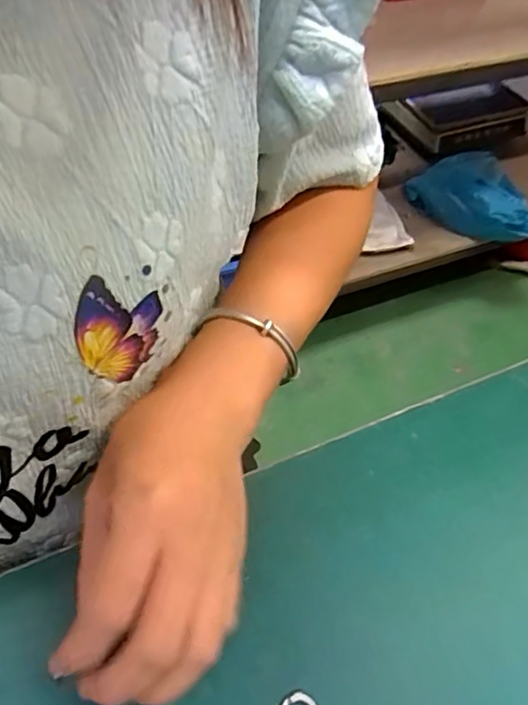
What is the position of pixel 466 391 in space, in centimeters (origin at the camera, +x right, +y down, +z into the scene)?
(11.4, 2.2, 32.1)

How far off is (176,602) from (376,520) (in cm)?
11.8

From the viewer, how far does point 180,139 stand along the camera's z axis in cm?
19.8

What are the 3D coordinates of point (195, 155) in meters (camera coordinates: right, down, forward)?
(-0.024, -0.069, 0.202)

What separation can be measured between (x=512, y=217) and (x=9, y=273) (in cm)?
116.4

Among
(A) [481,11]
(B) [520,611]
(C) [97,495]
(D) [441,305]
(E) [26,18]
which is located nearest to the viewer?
(E) [26,18]

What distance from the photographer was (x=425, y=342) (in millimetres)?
1284

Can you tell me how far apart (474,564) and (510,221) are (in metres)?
1.041

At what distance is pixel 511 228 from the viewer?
116.8cm

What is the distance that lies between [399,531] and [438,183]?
1.118 m

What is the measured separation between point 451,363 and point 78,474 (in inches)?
42.67

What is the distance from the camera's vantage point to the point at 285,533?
26.2 cm

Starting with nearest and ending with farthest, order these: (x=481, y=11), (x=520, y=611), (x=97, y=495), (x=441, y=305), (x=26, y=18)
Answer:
(x=26, y=18), (x=97, y=495), (x=520, y=611), (x=481, y=11), (x=441, y=305)

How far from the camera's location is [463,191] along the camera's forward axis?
1214 mm

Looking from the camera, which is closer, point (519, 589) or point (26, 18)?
point (26, 18)

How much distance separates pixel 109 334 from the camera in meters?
0.207

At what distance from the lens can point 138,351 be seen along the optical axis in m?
0.228

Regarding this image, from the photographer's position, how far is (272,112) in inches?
10.28

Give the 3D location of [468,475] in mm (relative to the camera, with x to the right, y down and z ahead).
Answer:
(107, 64, 295)

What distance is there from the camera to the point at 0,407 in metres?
0.200

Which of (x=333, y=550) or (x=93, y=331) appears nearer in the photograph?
(x=93, y=331)

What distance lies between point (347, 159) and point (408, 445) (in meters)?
0.166

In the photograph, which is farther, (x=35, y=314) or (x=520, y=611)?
(x=520, y=611)
